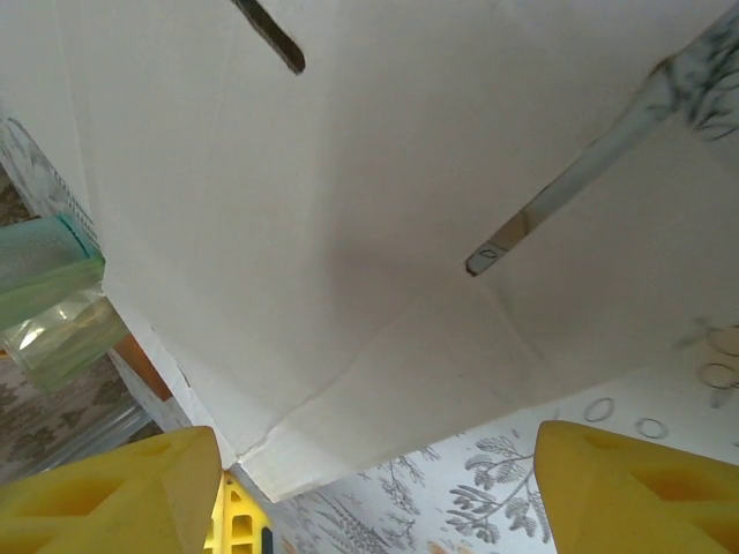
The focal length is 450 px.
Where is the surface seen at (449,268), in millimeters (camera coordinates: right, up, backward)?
(20, 2, -116)

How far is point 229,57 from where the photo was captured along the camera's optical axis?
13.0 centimetres

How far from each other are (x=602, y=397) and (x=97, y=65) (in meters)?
0.224

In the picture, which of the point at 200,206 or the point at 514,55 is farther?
the point at 200,206

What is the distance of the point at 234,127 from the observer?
14.6 centimetres

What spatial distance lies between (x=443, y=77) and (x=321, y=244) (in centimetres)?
7.1

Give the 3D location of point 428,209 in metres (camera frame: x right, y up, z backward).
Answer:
(0.014, 0.016, -0.110)

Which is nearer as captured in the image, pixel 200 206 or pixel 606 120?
pixel 606 120

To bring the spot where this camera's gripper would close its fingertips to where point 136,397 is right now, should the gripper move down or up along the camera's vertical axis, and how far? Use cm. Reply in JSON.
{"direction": "down", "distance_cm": 17.6}

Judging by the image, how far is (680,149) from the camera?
0.070 meters

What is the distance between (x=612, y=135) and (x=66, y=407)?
2.959 ft

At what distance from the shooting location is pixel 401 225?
0.120 meters

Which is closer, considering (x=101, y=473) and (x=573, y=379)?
(x=101, y=473)

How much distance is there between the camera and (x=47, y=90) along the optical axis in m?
0.246

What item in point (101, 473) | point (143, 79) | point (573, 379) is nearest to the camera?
point (101, 473)

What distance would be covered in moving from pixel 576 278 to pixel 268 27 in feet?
0.317

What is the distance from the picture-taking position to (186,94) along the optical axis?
155 millimetres

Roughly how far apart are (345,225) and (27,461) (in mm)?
886

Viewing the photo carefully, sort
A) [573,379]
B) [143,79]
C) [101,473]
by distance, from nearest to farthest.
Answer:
[101,473] → [573,379] → [143,79]

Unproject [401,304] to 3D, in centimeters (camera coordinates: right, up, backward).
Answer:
(0.9, -0.8, -13.6)

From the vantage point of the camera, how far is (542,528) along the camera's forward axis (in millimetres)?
153

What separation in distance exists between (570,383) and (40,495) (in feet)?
0.352

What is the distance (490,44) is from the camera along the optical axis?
3.20 inches

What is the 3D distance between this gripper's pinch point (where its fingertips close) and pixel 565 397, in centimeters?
5.3

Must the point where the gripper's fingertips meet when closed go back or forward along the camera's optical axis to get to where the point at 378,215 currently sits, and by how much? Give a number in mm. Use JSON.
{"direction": "forward", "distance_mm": 30}

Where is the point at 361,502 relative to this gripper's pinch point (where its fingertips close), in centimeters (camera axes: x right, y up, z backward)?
(-0.8, -9.9, -17.4)

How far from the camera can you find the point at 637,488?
64 millimetres
